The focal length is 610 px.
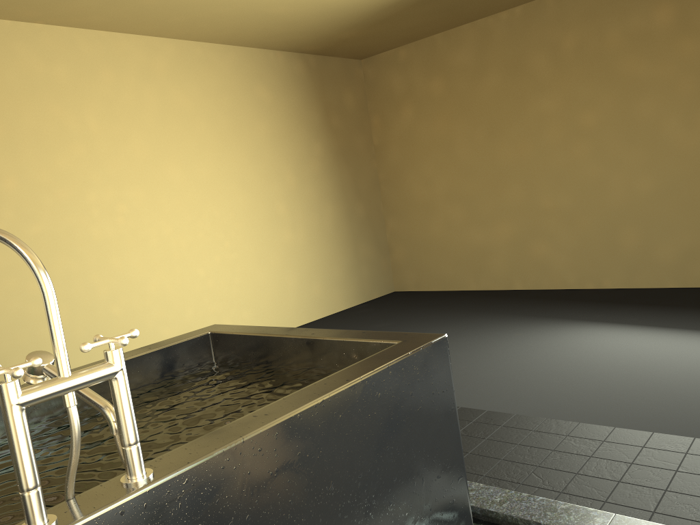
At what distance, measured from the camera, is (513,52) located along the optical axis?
5673mm

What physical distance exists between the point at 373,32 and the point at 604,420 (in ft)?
13.9

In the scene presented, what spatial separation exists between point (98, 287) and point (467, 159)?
3.70 m

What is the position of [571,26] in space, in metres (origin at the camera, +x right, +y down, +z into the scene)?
(1.93, -1.98, 5.30)

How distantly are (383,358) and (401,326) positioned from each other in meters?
3.72

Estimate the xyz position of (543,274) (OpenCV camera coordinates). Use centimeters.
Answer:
(186, 20, 585)

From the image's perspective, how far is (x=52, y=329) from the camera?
36.6 inches

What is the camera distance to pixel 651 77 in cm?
496

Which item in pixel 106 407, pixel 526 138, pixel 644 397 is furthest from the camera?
pixel 526 138

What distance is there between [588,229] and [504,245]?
0.84 m

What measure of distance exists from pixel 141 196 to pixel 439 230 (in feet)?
10.4

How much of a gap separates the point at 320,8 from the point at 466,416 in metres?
3.36

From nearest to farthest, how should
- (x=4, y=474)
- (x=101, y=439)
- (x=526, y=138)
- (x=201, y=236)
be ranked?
(x=4, y=474) < (x=101, y=439) < (x=201, y=236) < (x=526, y=138)

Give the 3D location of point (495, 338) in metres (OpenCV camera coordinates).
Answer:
(1.05, 0.61, 4.40)

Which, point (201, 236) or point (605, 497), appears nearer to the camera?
point (605, 497)

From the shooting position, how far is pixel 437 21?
568cm

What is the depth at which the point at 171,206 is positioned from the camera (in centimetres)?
489

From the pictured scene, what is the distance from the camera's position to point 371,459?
55.6 inches

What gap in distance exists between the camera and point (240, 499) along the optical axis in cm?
113

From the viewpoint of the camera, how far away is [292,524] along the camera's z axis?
1218 millimetres

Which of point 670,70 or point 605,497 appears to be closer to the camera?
point 605,497

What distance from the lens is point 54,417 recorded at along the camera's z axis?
182 cm

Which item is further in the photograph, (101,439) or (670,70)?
(670,70)
